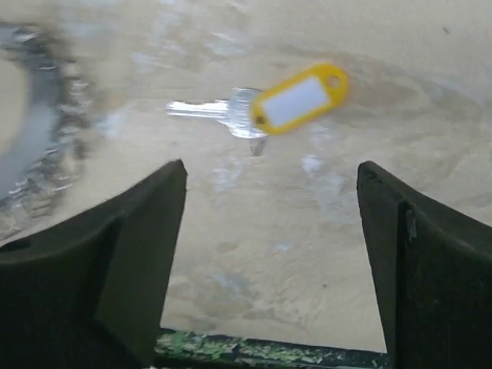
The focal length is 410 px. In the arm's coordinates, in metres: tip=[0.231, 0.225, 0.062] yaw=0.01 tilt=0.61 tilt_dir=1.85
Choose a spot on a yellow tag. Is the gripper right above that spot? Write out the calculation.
Yellow tag: pixel (318, 89)
Spot straight below the gripper: (291, 127)
Offset right in the picture ≈ 0.012 m
Offset up in the picture ≈ 0.019 m
Picture right, in the arm's axes = (cos(yaw), sin(yaw)) = (cos(0.01), sin(0.01)) = (1.000, 0.010)
Picture up, in the arm's axes = (-sin(yaw), cos(yaw)) = (-0.010, 1.000)
Move = offset right × picture right + offset up × picture up = 0.012 × (1.000, 0.010) + 0.019 × (-0.010, 1.000) = (0.012, 0.019) m
Target = tip + move = (0.231, 0.225) + (0.012, 0.019) = (0.243, 0.244) m
Length of the move = √(0.012² + 0.019²) = 0.022 m
Lined up (within 0.02 m)? 0.022 ≥ 0.02, so no
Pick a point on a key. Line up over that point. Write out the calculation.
Key: pixel (229, 112)
Spot straight below the gripper: (291, 127)
Offset right in the picture ≈ -0.031 m
Offset up in the picture ≈ 0.006 m
Picture right, in the arm's axes = (cos(yaw), sin(yaw)) = (cos(0.01), sin(0.01)) = (1.000, 0.010)
Picture up, in the arm's axes = (-sin(yaw), cos(yaw)) = (-0.010, 1.000)
Move = offset right × picture right + offset up × picture up = -0.031 × (1.000, 0.010) + 0.006 × (-0.010, 1.000) = (-0.031, 0.006) m
Target = tip + move = (0.231, 0.225) + (-0.031, 0.006) = (0.200, 0.231) m
Length of the move = √((-0.031)² + 0.006²) = 0.032 m
Already lined up (within 0.02 m)? 0.032 ≥ 0.02, so no
